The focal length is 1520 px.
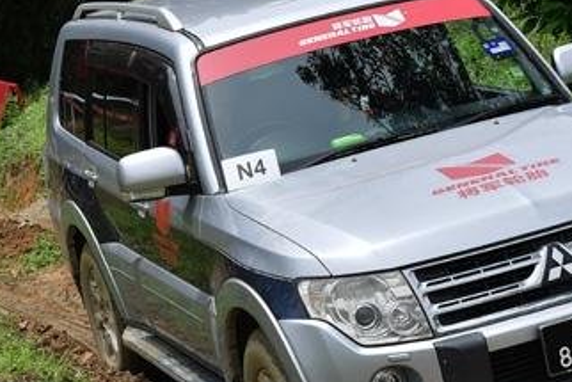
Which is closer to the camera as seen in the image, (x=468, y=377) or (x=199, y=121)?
(x=468, y=377)

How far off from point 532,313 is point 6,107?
16.5 meters

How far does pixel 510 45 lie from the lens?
7417 millimetres

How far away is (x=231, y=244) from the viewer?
248 inches

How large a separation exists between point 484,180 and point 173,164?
1.39 metres

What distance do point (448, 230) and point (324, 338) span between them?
62 centimetres

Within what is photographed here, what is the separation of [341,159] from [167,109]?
39.0 inches

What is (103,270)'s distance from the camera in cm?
839

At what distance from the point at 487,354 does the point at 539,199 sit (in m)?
0.67

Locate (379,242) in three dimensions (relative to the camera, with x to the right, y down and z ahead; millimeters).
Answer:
(350, 193, 5698)

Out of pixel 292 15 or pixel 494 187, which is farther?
pixel 292 15

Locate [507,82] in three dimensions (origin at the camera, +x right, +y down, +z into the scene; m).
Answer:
(1.06, -0.52, 7.24)

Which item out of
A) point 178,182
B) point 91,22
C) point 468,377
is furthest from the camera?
point 91,22

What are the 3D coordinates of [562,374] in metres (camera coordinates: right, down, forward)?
(1.04, 0.69, 5.69)

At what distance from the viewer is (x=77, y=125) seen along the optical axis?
882cm

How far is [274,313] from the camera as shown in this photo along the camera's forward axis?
5887 mm

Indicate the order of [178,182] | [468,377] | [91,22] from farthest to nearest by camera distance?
1. [91,22]
2. [178,182]
3. [468,377]

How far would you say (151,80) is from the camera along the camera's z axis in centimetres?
740

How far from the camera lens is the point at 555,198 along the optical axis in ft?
19.2

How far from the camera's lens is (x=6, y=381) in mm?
8116

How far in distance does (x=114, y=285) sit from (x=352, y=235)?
9.08ft

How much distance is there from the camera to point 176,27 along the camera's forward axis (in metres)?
7.32
